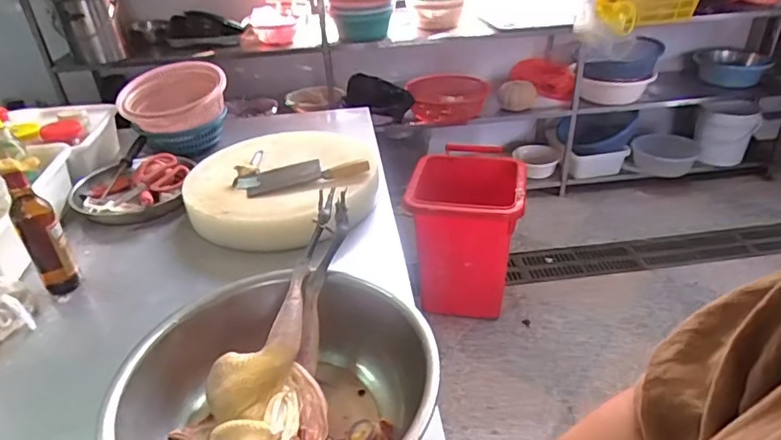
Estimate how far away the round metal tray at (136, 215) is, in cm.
127.0
